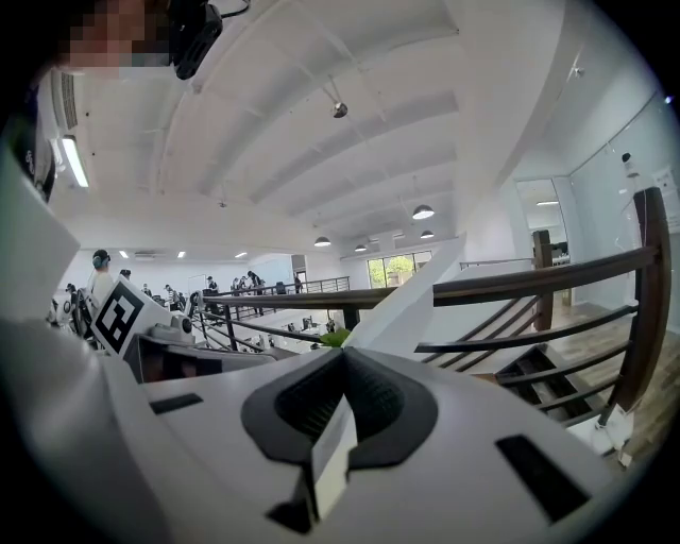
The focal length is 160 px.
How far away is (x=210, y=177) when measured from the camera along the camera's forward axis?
8.814ft

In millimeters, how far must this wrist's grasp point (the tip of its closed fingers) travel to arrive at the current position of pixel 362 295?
511

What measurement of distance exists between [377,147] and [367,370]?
3842mm

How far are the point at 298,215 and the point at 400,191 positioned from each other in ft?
10.858

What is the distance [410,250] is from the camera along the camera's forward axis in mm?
5837

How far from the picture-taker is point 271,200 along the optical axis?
416.5 centimetres

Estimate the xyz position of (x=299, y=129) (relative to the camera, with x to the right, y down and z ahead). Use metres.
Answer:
(-0.781, -2.487, 2.235)

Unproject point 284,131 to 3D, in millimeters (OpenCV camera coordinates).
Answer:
(-1045, -2455, 2213)

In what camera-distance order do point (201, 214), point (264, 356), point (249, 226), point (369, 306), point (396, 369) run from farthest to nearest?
point (249, 226)
point (201, 214)
point (369, 306)
point (264, 356)
point (396, 369)

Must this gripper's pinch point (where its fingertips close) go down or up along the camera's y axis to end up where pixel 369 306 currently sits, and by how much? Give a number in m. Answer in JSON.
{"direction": "down", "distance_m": 0.086}

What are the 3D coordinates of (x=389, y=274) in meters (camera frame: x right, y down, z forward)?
(1.756, 0.169, 6.003)

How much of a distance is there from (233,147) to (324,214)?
3345 millimetres

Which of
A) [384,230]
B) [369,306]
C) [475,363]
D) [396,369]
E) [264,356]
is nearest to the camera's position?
[396,369]

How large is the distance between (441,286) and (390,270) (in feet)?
18.782

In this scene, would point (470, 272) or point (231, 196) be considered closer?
point (470, 272)

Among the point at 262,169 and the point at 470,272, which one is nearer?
the point at 470,272

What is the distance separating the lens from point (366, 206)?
16.252 feet

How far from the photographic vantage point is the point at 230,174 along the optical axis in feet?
9.356

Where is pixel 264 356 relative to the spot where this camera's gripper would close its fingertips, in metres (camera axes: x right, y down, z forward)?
(-0.069, 0.030, 0.028)

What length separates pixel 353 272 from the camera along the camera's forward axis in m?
6.291

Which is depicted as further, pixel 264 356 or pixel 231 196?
pixel 231 196

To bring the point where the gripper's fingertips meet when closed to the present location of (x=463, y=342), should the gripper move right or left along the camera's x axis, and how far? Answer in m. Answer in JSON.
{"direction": "right", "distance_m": 0.432}

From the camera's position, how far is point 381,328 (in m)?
0.120

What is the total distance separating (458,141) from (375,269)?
472.5cm

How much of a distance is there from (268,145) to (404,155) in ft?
9.368

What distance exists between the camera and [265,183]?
343.8 cm

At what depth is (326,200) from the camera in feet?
14.857
